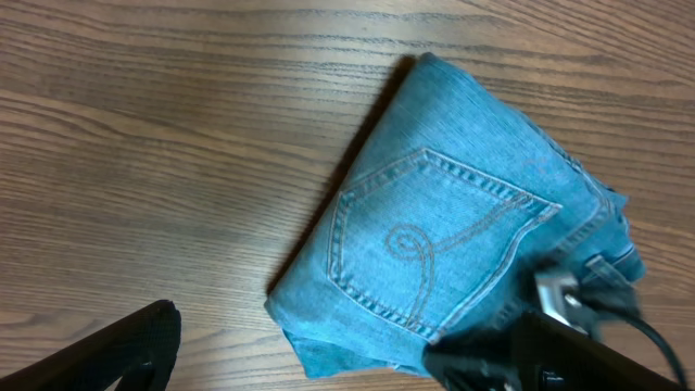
Which side of the back pocket is its far side from the gripper, left or right, as the camera sees it? -> right
If the back pocket were slid left in the camera's view with the gripper held still, would the two get closer? -> yes
